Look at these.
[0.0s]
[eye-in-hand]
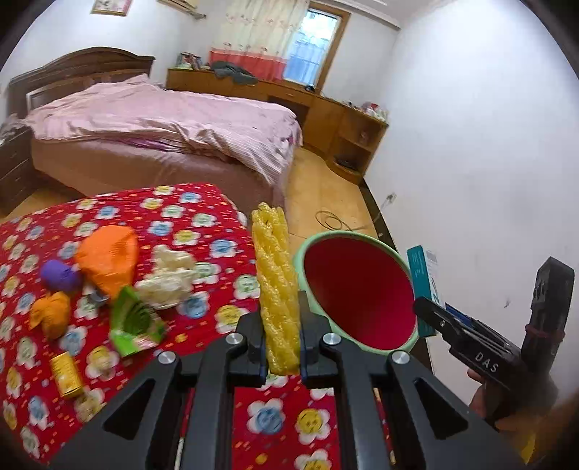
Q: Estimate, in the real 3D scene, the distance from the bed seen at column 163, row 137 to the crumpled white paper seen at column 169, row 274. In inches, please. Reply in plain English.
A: From the bed seen at column 163, row 137 to the crumpled white paper seen at column 169, row 274 it is 31.9 inches.
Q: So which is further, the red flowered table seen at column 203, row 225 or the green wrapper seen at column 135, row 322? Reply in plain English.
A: Comparing the red flowered table seen at column 203, row 225 with the green wrapper seen at column 135, row 322, the object at greater depth is the red flowered table.
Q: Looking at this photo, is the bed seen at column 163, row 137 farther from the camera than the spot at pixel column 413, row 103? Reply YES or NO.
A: NO
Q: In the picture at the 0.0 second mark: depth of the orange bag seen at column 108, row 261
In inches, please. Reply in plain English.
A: Seen from the camera, the orange bag seen at column 108, row 261 lies at a depth of 7.8 inches.
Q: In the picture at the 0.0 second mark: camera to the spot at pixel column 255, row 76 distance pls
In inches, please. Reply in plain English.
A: Looking through the camera, the spot at pixel column 255, row 76 is about 101.7 inches away.
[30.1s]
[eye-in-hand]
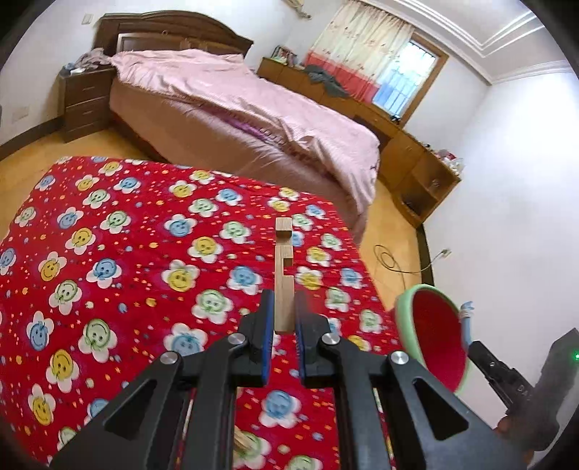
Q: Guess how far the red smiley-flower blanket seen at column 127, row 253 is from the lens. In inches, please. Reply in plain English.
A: The camera's distance to the red smiley-flower blanket seen at column 127, row 253 comes out to 7.7 inches.
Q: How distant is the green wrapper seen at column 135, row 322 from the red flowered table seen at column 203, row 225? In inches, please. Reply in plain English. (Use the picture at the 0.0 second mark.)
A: The distance of the red flowered table seen at column 203, row 225 from the green wrapper seen at column 135, row 322 is about 7.6 inches.
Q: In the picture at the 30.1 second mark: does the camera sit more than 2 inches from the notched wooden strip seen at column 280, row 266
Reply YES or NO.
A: YES
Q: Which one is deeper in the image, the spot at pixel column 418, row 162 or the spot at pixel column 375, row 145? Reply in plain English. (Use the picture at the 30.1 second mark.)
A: Between the spot at pixel column 375, row 145 and the spot at pixel column 418, row 162, the greater distance from the camera belongs to the spot at pixel column 418, row 162.
